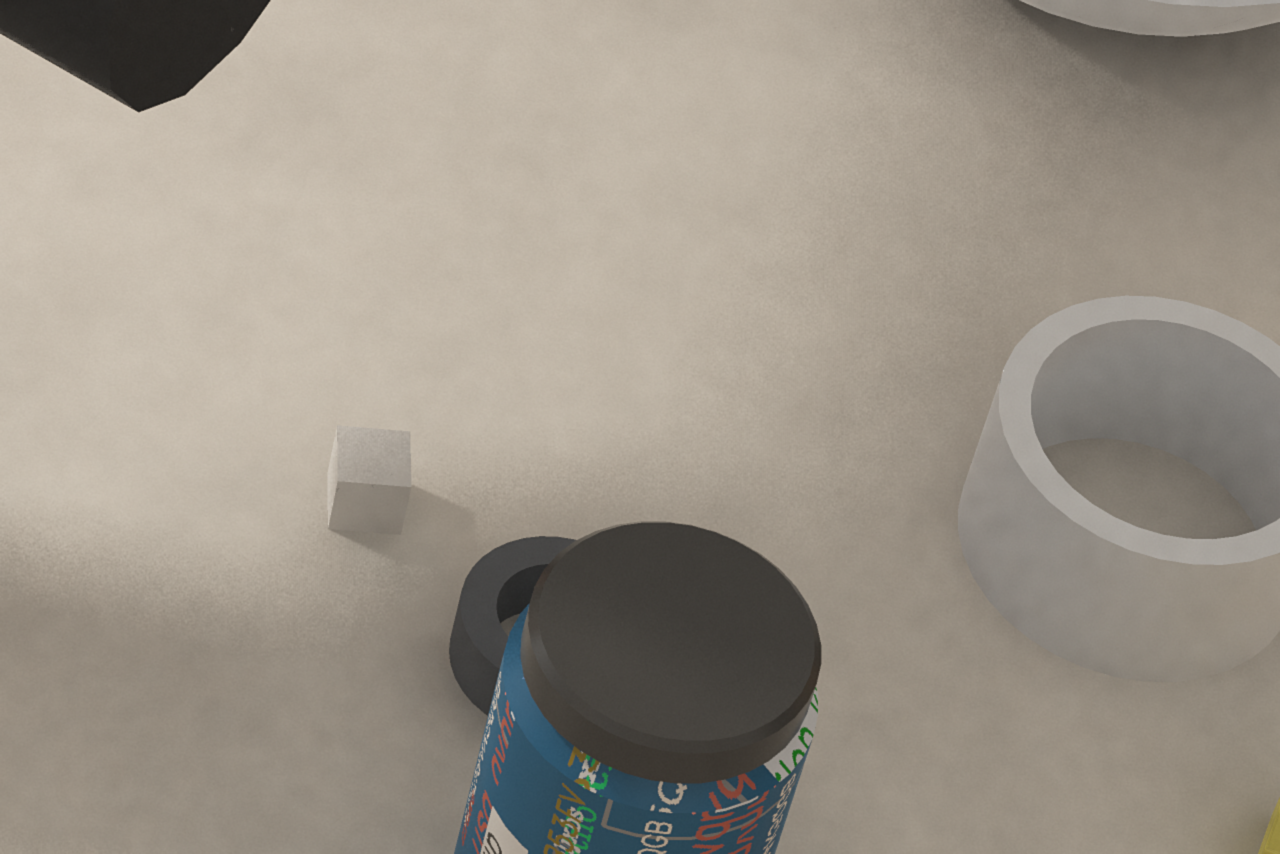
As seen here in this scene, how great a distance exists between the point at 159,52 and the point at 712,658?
18.6 cm

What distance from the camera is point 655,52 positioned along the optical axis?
1.461 meters

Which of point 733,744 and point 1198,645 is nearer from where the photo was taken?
point 733,744

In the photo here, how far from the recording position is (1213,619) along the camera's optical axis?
1320mm

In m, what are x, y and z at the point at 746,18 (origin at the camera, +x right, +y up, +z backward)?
(0.031, 0.118, -1.477)

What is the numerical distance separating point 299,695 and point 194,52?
18.5 centimetres

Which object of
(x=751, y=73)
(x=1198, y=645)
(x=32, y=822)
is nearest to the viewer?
(x=32, y=822)

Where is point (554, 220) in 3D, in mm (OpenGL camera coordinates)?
(-24, 57, -1409)

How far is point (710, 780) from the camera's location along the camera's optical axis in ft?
3.744

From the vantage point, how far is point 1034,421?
1.367 meters

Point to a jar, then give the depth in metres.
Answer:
[648, 702], 1.137 metres

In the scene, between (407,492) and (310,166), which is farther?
(310,166)

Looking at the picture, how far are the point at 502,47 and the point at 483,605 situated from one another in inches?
8.79

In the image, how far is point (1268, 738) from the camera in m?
1.330

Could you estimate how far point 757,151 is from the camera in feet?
4.728

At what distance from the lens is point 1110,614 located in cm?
131.8

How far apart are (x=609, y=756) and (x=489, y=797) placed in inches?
2.00

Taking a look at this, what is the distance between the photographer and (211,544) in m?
1.310
